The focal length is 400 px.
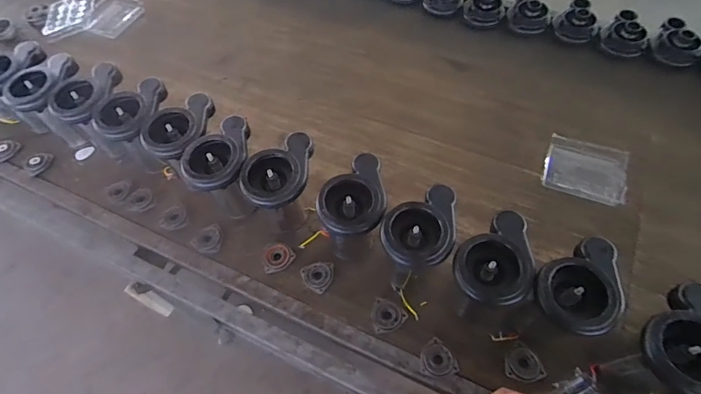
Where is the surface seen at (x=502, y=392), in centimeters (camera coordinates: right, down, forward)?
(22.1, 28.4, 58.3)

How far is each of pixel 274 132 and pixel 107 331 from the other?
1205 millimetres

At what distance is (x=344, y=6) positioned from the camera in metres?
1.290

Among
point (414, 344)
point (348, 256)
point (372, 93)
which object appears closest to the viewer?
point (414, 344)

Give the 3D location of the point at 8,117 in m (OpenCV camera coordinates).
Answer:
(-0.935, -0.217, 1.107)

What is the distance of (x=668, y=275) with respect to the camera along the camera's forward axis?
31.55 inches

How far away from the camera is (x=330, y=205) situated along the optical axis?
752 mm

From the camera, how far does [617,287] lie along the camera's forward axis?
627mm

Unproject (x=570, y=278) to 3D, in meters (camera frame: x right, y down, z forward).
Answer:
(0.352, 0.131, 0.642)

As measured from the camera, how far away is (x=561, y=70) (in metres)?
1.274

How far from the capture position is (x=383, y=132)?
101.1 centimetres

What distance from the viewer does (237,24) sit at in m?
1.250

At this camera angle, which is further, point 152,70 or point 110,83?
point 152,70

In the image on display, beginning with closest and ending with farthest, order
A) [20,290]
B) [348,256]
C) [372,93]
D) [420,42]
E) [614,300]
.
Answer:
[614,300] → [348,256] → [372,93] → [420,42] → [20,290]

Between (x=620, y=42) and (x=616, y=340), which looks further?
(x=620, y=42)

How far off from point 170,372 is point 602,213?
60.60 inches

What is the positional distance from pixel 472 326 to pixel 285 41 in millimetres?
933

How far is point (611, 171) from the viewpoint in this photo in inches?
36.83

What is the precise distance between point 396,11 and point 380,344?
1.027 metres

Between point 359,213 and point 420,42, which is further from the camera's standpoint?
point 420,42

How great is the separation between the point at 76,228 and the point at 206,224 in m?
0.324

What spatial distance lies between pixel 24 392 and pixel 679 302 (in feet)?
6.862

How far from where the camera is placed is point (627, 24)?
1142 mm
